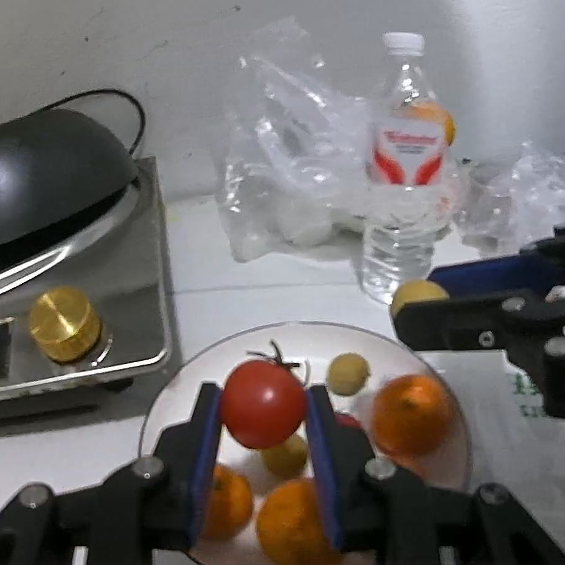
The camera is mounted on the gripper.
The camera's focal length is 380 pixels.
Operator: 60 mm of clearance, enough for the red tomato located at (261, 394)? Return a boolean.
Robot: true
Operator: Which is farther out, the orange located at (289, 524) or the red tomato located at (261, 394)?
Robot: The orange is further.
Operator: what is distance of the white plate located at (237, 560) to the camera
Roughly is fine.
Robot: About 14 cm.
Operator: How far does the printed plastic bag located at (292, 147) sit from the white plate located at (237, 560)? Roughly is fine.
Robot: It's about 33 cm.
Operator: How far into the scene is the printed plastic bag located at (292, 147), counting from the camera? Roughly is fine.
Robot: That's 33 cm.
